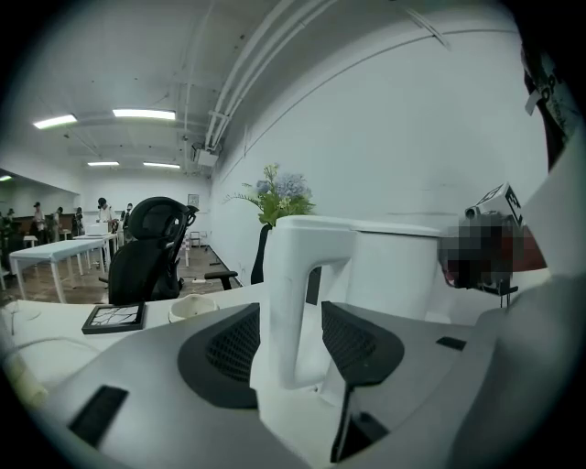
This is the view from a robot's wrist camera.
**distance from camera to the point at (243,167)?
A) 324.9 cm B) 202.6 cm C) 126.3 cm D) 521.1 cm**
B

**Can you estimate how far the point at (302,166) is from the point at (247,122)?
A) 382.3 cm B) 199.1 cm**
B

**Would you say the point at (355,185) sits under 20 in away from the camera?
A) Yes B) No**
B

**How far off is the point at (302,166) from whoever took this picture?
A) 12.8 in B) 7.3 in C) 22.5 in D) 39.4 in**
D

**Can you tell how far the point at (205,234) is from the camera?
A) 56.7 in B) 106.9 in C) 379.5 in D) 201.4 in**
D

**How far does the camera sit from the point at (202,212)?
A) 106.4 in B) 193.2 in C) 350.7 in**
B

